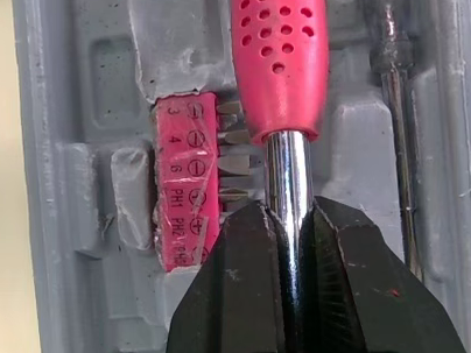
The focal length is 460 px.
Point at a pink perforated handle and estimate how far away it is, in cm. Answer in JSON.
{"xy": [280, 36], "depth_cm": 9.9}
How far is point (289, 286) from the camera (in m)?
0.09
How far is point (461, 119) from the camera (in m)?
0.11
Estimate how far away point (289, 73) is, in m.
0.10
